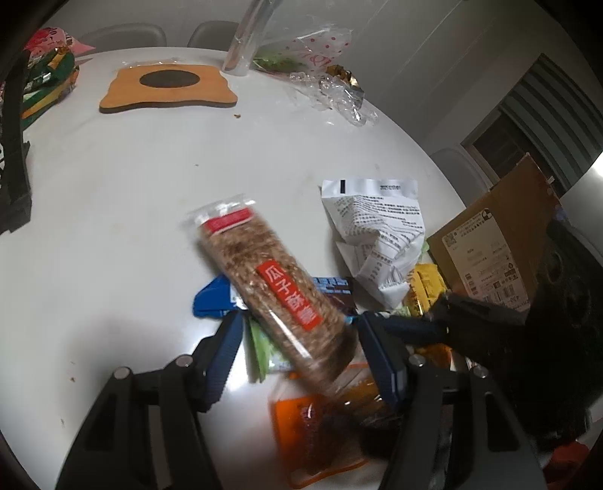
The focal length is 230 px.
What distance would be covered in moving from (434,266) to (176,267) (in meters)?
0.251

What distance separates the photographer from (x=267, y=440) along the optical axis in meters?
0.097

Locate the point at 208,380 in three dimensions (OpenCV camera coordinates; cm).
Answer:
(-3.3, 4.4, 6.8)

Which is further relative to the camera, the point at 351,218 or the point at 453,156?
the point at 453,156

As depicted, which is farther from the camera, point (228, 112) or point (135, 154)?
point (228, 112)

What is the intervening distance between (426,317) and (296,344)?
0.271 feet

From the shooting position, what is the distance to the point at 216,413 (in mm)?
94

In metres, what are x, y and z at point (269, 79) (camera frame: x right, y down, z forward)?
(-0.063, -0.358, 0.367)

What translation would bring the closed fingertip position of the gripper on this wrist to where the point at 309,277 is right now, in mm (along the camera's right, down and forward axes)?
(6, -22, 8)

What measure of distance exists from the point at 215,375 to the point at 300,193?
0.174 meters

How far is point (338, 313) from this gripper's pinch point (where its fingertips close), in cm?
2.3

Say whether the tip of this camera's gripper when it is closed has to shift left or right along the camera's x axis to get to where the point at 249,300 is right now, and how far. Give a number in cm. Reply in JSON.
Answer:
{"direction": "left", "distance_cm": 2.6}

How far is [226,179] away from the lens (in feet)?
0.588

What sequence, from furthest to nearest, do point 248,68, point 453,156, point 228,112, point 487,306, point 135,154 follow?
point 453,156, point 248,68, point 228,112, point 135,154, point 487,306

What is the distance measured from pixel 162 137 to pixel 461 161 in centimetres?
125.9

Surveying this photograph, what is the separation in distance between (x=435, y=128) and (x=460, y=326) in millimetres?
2165

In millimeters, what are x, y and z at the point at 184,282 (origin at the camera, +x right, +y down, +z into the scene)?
(-68, 16, 123)

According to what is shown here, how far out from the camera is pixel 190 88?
22.3 cm

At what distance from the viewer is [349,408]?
0.370 ft

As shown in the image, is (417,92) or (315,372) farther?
(417,92)

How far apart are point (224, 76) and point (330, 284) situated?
394 millimetres

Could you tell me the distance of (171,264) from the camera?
12.5 centimetres

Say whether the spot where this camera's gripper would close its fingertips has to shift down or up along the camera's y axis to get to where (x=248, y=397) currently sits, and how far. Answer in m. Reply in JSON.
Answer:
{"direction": "down", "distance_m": 0.043}

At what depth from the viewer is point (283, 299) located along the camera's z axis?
11.9 centimetres

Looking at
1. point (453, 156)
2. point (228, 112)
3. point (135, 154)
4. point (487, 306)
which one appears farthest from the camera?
point (453, 156)

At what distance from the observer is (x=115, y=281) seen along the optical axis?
102 mm

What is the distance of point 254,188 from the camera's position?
0.188 metres
